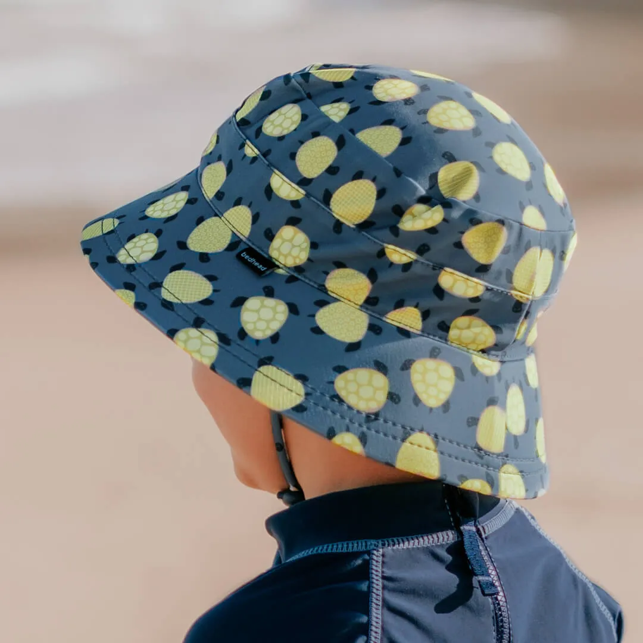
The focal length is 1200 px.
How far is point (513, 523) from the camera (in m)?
0.58
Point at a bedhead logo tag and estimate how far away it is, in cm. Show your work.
Position in the image: (256, 261)
Opposite edges: (238, 252), (272, 270)
Size in pixels = √((272 − 238)² + (270 − 252)²) = 38 px
Real size ≈ 1.9 cm
Distance from the camera = focal length × real size ÷ size in pixels = 1200 × 1.9 ÷ 38 = 60.0 cm
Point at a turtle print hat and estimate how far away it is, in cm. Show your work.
Position in the image: (363, 270)
Opposite edges: (190, 173), (537, 374)
Size in pixels = √((537 − 190)² + (374 − 173)²) = 401 px
Real size ≈ 18.7 cm
Distance from the camera = focal length × real size ÷ size in pixels = 1200 × 18.7 ÷ 401 = 56.0 cm
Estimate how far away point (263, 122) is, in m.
0.60
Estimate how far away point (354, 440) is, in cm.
54.0
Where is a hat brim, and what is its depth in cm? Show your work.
Position in the image: (316, 356)
Opposite edges: (88, 224), (545, 475)
Size in pixels = √((545 − 88)² + (475 − 224)²) = 521 px
Real size ≈ 24.3 cm
Distance from the camera = focal length × real size ÷ size in pixels = 1200 × 24.3 ÷ 521 = 56.0 cm
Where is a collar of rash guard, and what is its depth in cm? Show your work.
Position in the image: (364, 517)
Opposite edges: (267, 530), (499, 499)
Size in pixels = √((499 − 267)² + (530 − 499)²) = 234 px
Real size ≈ 10.7 cm
Distance from the camera = focal length × real size ÷ size in pixels = 1200 × 10.7 ÷ 234 = 54.9 cm
